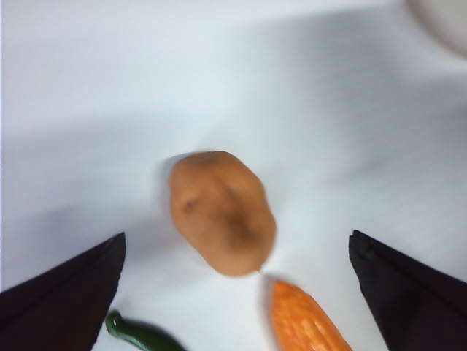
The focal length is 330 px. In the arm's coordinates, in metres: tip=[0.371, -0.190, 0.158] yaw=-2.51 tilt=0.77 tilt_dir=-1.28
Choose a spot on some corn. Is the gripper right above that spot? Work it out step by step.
Corn: pixel (303, 322)
Going straight down, the gripper lands at: (184, 270)
Error right in the image ≈ 0.075 m
Error up in the image ≈ -0.036 m
Image right, in the arm's axes = (cos(yaw), sin(yaw)) = (cos(-2.51), sin(-2.51)) = (-0.807, -0.590)
Image up, in the arm's axes = (-sin(yaw), cos(yaw)) = (0.590, -0.807)
Move = error right × image right + error up × image up = 0.075 × (-0.807, -0.590) + (-0.036) × (0.590, -0.807) = (-0.082, -0.015) m
Goal = tip + move = (0.371, -0.190) + (-0.082, -0.015) = (0.289, -0.205) m
Length of the move = √((-0.082)² + (-0.015)²) = 0.083 m
Lined up (within 0.02 m)? 0.083 ≥ 0.02, so no
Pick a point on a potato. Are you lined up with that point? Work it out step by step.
Potato: pixel (220, 212)
Going straight down, the gripper lands at: (184, 270)
Error right in the image ≈ 0.012 m
Error up in the image ≈ 0.031 m
Image right, in the arm's axes = (cos(yaw), sin(yaw)) = (cos(-2.51), sin(-2.51)) = (-0.807, -0.590)
Image up, in the arm's axes = (-sin(yaw), cos(yaw)) = (0.590, -0.807)
Move = error right × image right + error up × image up = 0.012 × (-0.807, -0.590) + 0.031 × (0.590, -0.807) = (0.009, -0.032) m
Goal = tip + move = (0.371, -0.190) + (0.009, -0.032) = (0.380, -0.222) m
Length of the move = √(0.009² + (-0.032)²) = 0.033 m
Lined up (within 0.02 m)? 0.033 ≥ 0.02, so no
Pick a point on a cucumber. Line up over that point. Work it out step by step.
Cucumber: pixel (139, 334)
Going straight down, the gripper lands at: (184, 270)
Error right in the image ≈ -0.028 m
Error up in the image ≈ -0.044 m
Image right, in the arm's axes = (cos(yaw), sin(yaw)) = (cos(-2.51), sin(-2.51)) = (-0.807, -0.590)
Image up, in the arm's axes = (-sin(yaw), cos(yaw)) = (0.590, -0.807)
Move = error right × image right + error up × image up = -0.028 × (-0.807, -0.590) + (-0.044) × (0.590, -0.807) = (-0.003, 0.052) m
Goal = tip + move = (0.371, -0.190) + (-0.003, 0.052) = (0.368, -0.138) m
Length of the move = √((-0.003)² + 0.052²) = 0.052 m
Lined up to begin with (within 0.02 m)? 0.052 ≥ 0.02, so no
